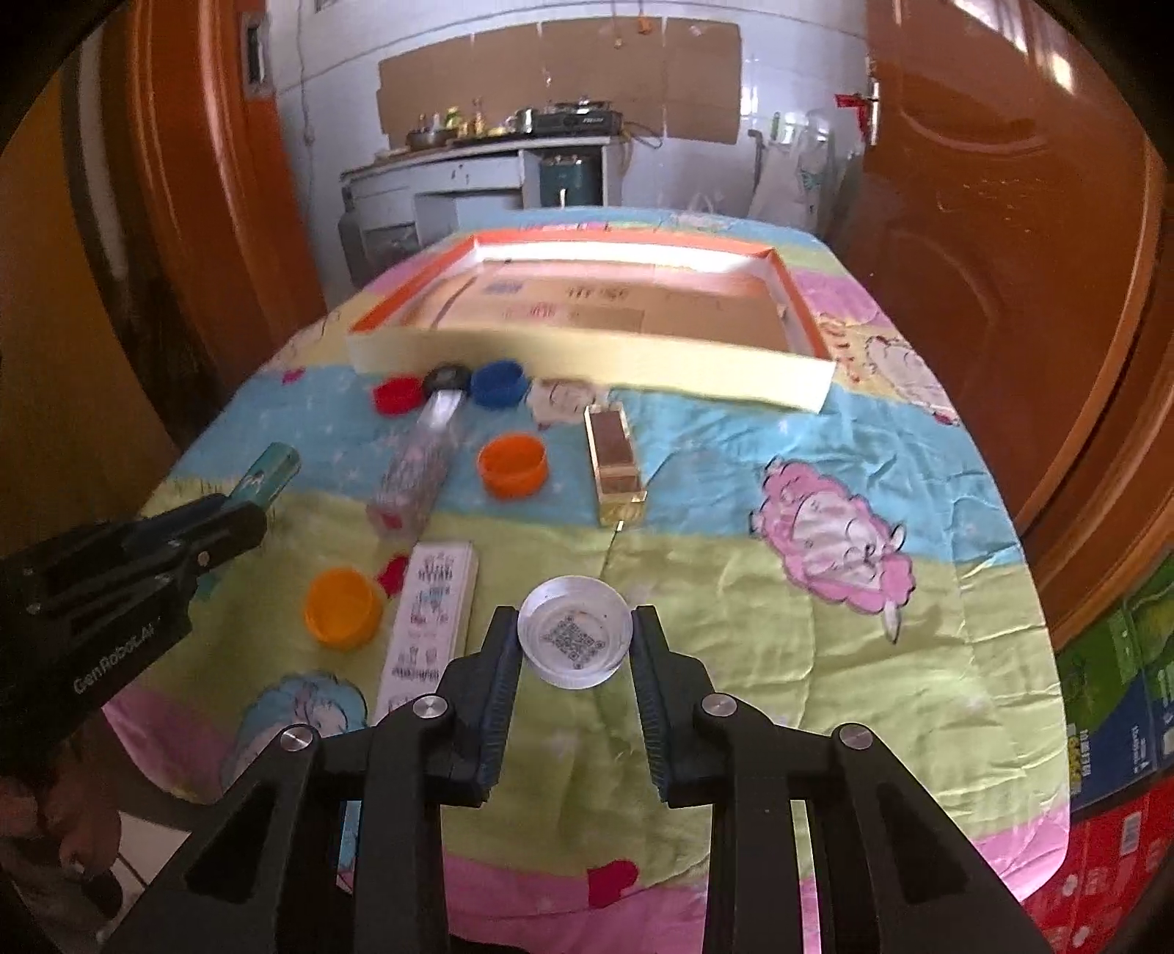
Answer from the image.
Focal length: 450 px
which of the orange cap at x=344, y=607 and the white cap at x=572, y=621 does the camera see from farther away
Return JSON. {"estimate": "orange cap"}
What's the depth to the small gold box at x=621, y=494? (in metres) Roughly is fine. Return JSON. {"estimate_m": 0.17}
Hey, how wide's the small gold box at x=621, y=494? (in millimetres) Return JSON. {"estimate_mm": 18}
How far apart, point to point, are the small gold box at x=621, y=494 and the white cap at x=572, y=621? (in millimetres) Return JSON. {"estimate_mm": 64}
